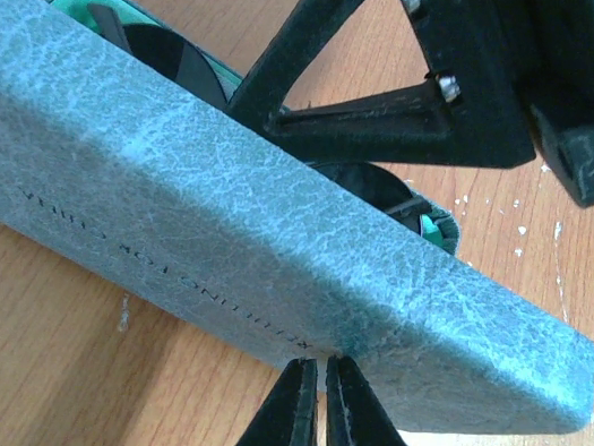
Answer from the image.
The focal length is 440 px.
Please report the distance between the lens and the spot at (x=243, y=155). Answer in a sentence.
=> The camera is 2.8 in from the spot at (x=243, y=155).
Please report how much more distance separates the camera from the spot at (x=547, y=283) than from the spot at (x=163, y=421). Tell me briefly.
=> By about 2.8 in.
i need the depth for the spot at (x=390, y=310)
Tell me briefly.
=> Maybe 2.8 in.
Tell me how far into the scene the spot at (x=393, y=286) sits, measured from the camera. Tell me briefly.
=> About 2.8 in from the camera.
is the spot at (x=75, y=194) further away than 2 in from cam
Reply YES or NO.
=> YES
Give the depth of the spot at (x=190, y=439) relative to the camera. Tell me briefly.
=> Roughly 5.0 in from the viewpoint.
